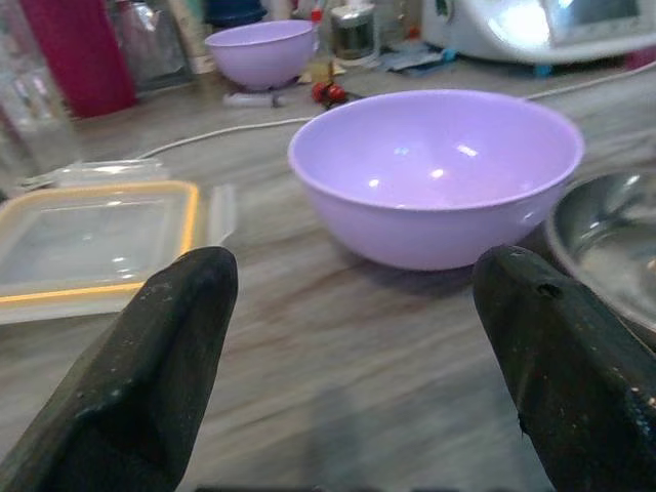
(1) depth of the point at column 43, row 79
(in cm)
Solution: 33.3
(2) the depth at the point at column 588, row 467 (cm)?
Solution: 6.2
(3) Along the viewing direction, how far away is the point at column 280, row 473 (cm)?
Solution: 14.1
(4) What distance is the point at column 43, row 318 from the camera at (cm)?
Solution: 19.5
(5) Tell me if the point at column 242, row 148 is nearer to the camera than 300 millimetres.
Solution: no
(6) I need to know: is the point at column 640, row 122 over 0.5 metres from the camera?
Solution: no
